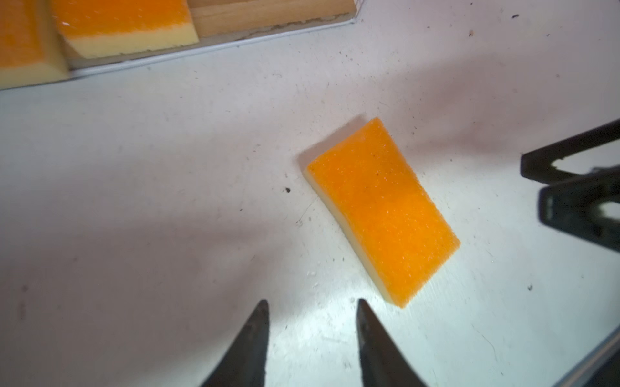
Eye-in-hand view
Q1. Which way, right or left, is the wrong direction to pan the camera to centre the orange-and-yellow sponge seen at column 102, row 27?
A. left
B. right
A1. B. right

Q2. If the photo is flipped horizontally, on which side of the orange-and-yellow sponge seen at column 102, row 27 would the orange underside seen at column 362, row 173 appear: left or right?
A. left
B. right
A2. A. left

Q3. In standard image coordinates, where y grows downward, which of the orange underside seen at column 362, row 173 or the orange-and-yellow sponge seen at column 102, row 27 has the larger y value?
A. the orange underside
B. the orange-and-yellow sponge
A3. A. the orange underside

